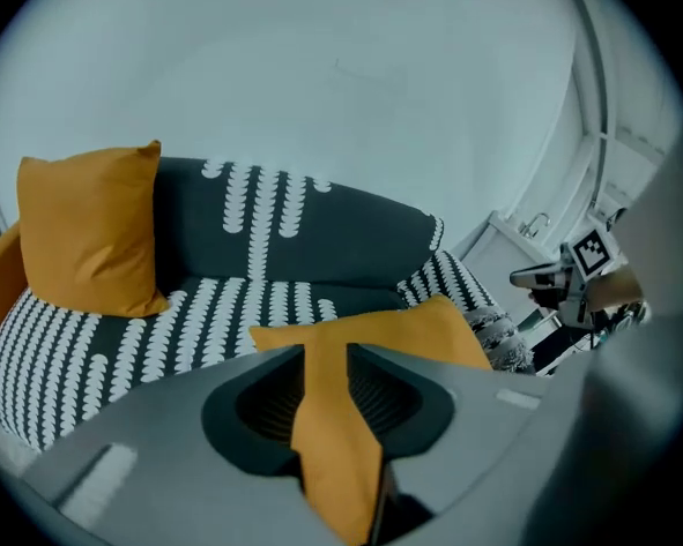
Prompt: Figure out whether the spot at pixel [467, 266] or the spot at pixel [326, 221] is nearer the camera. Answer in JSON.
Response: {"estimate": "spot at pixel [326, 221]"}

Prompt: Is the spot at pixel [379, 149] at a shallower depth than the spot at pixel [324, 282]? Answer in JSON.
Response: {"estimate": true}

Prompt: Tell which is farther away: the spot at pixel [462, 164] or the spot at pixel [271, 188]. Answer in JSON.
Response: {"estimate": "spot at pixel [462, 164]"}

